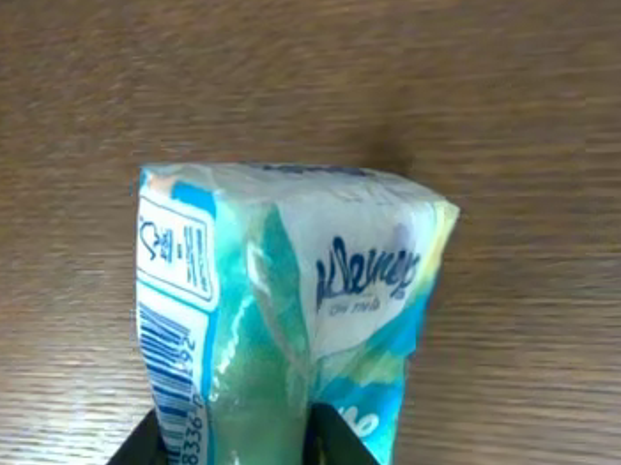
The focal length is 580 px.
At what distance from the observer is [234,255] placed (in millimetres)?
70

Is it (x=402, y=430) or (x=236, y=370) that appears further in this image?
(x=402, y=430)

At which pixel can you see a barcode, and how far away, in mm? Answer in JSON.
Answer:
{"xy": [167, 377], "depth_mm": 76}

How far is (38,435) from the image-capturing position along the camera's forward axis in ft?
0.487

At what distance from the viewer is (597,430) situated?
111 millimetres

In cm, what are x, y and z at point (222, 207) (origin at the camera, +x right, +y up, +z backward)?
(-1.1, 0.3, -6.9)

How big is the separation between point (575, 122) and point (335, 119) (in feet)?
0.142

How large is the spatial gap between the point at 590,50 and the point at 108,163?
10.1 cm

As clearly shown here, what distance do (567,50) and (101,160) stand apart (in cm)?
10.0

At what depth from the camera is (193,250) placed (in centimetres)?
7.2

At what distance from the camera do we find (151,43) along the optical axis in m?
0.127

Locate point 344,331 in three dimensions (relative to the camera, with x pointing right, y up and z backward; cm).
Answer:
(0.5, -1.5, -8.6)

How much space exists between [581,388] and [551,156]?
4.3cm

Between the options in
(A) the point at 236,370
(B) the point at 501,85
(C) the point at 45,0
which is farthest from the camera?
(C) the point at 45,0

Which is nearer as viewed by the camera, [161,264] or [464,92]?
[161,264]

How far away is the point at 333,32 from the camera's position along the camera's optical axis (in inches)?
4.56

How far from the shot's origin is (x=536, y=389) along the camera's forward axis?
11.3 cm

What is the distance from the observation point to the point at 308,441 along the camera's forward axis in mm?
83
